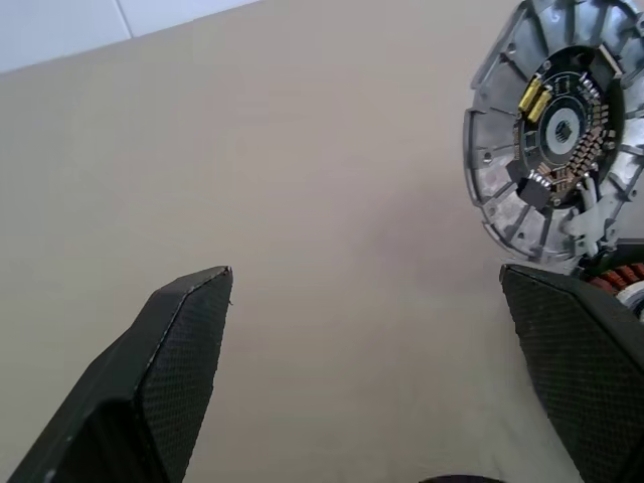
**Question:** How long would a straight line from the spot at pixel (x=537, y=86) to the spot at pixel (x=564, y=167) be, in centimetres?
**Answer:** approximately 2.9 cm

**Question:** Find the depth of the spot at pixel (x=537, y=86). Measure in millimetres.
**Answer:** approximately 109 mm

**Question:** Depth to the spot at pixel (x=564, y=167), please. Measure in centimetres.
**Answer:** approximately 12.2 cm

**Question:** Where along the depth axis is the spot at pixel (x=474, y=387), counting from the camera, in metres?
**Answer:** approximately 0.126 m

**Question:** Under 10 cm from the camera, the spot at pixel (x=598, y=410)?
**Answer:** yep

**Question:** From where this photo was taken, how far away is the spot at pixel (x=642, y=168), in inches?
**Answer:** approximately 5.1 in

